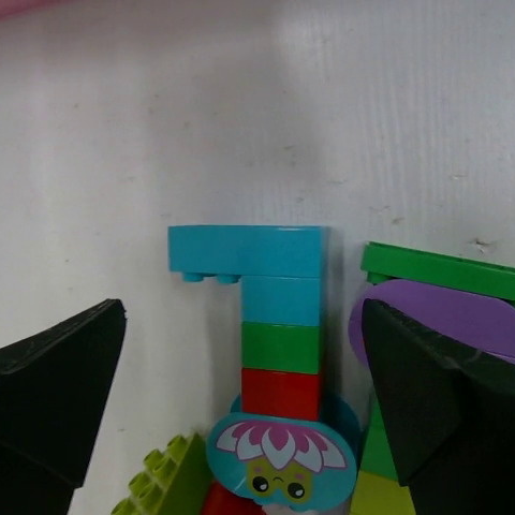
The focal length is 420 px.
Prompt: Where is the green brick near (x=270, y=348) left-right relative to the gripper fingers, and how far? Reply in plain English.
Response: 1.2 centimeters to the right or so.

